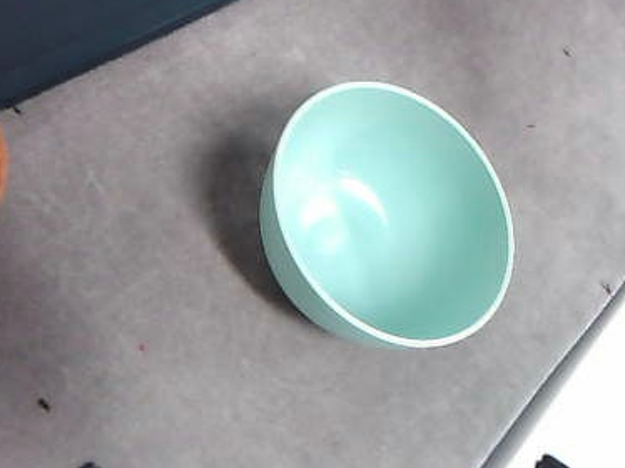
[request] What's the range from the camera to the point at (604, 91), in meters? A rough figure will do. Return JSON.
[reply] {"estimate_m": 0.51}
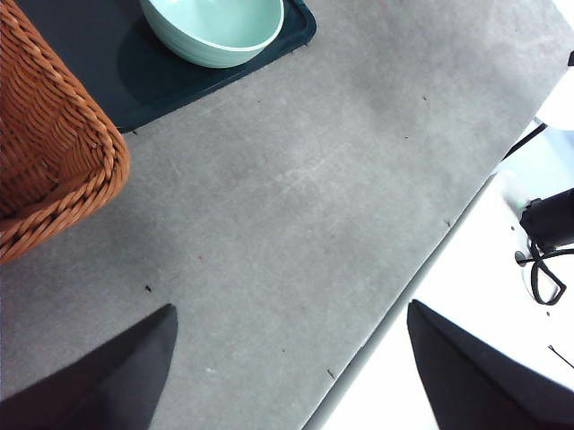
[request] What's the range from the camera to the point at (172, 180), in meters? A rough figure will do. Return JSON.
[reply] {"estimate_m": 0.32}
